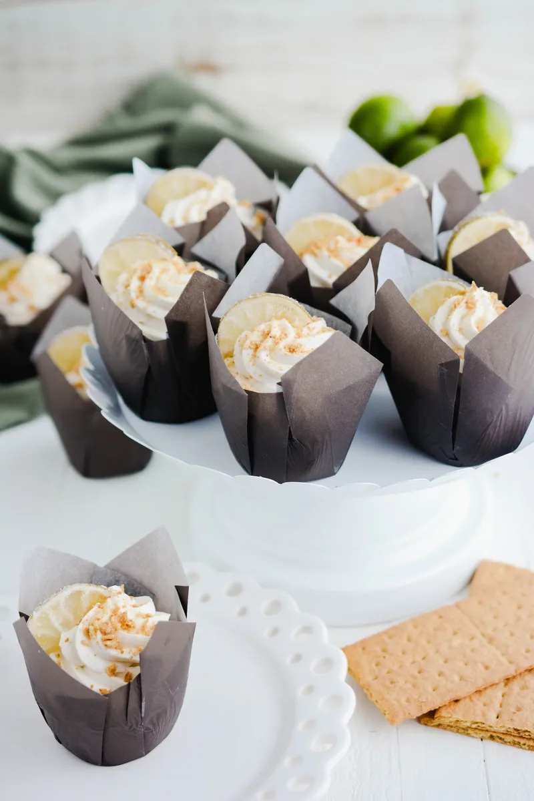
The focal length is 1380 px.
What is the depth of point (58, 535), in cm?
76.2
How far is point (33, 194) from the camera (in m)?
1.02
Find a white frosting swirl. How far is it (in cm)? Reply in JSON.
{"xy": [108, 641], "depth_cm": 59.0}
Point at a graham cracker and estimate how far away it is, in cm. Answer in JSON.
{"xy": [425, 663], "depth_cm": 65.3}
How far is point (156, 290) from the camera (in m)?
0.70
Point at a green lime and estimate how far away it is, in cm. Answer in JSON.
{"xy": [484, 128], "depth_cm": 94.6}
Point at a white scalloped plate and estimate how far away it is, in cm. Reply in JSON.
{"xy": [88, 215], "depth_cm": 98.0}
